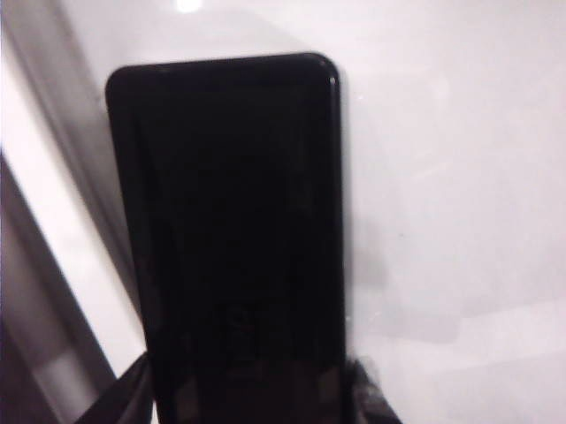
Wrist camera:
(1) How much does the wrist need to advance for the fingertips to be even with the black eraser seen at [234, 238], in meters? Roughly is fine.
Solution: 0.02
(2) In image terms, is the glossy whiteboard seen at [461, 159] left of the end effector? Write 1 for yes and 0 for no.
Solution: 0
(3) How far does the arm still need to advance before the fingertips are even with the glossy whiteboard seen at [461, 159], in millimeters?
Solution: 30
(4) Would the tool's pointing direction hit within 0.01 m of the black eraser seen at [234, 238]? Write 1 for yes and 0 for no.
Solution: 0
